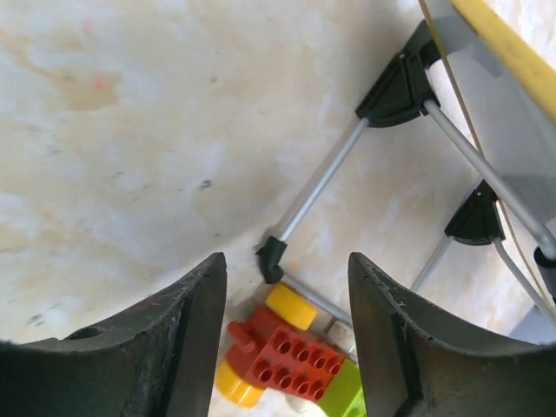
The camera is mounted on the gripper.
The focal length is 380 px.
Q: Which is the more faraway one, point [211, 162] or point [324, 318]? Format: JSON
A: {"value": "point [324, 318]"}
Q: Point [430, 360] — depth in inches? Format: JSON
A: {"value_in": 2.4}
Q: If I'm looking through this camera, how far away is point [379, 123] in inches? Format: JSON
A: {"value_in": 8.2}
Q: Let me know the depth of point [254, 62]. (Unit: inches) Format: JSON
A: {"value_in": 6.4}
